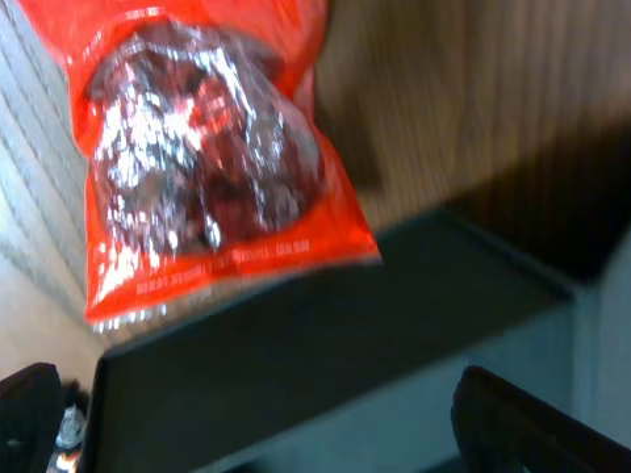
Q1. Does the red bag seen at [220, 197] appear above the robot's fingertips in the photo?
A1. yes

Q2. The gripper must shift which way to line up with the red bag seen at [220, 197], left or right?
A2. left

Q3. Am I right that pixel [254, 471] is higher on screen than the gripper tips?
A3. no

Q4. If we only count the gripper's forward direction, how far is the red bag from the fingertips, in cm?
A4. 6.2

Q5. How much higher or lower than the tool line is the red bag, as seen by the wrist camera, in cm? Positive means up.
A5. 2.2

